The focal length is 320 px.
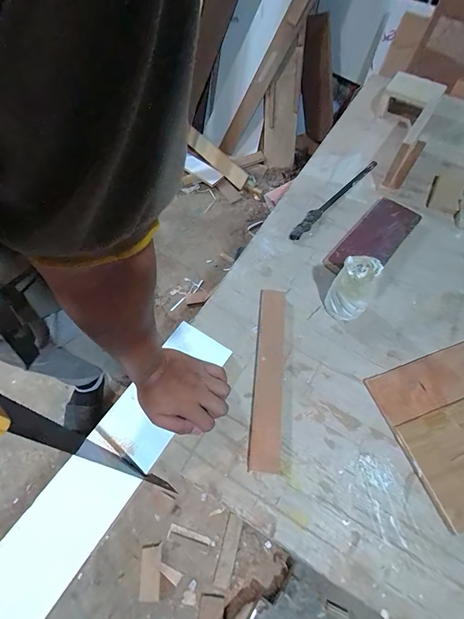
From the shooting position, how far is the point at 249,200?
5.773 ft

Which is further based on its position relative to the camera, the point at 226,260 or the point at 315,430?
the point at 226,260

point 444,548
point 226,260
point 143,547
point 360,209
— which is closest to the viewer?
point 444,548

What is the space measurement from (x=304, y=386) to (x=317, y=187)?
1.459 ft

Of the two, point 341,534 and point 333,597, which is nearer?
point 341,534

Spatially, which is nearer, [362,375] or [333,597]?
[362,375]

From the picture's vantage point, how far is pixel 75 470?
0.415 meters

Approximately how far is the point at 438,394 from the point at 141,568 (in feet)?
3.094

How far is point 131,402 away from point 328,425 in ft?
0.924

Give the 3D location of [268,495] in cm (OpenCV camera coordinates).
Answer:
(4.7, 24.1, 41.8)

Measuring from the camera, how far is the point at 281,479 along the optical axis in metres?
0.426

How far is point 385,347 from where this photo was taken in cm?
52.2

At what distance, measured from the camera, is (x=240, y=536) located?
970 mm

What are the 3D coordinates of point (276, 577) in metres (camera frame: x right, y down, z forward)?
(0.123, 0.749, 0.900)

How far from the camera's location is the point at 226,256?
153.2 cm

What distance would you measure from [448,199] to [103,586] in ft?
4.433

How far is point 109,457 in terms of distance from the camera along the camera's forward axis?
1.384 ft

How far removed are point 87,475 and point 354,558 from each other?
0.343 m

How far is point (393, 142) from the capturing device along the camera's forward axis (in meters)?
0.888

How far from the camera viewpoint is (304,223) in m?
0.637

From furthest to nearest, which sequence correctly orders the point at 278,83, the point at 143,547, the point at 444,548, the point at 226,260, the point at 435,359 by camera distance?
the point at 278,83 > the point at 226,260 > the point at 143,547 > the point at 435,359 > the point at 444,548

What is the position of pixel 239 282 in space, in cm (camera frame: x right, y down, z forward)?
(1.4, -5.0, 58.6)

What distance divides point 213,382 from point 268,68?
1.898 meters
